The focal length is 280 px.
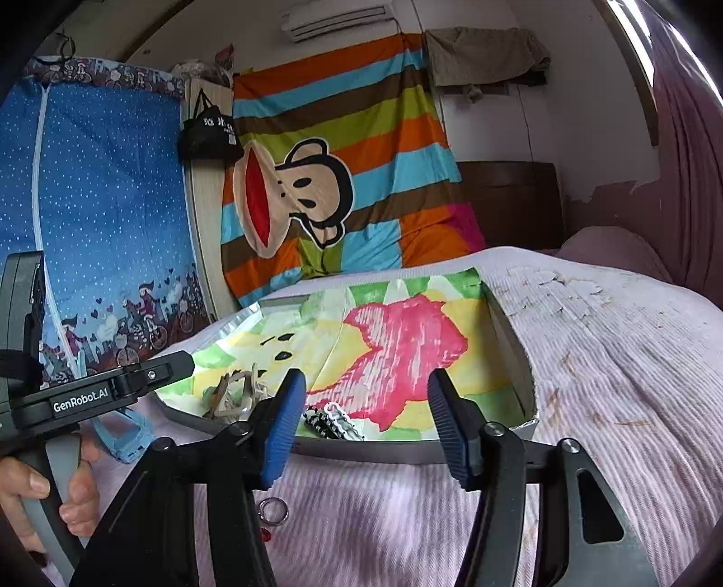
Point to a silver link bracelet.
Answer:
[339, 419]

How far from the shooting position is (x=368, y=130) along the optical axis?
4.318 feet

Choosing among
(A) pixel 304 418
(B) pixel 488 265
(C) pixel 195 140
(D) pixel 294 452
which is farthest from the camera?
(C) pixel 195 140

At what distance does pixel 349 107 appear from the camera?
1.297 meters

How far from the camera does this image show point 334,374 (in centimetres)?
26.5

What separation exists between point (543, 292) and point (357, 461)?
29.2cm

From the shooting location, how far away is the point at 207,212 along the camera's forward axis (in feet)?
3.895

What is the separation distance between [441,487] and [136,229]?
1135 mm

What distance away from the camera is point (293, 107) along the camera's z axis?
130.1cm

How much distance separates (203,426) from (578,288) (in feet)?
1.415

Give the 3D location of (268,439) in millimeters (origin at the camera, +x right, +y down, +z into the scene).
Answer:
(-28, 40, 72)

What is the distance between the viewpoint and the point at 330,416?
19.8 centimetres

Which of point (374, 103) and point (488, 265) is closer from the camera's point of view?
point (488, 265)

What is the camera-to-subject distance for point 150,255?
809 millimetres

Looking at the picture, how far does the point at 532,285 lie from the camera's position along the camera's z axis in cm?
31.4

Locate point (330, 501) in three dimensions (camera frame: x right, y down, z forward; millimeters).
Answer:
(-19, 116, 132)

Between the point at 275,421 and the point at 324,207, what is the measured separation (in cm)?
140.3

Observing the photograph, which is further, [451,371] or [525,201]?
[525,201]
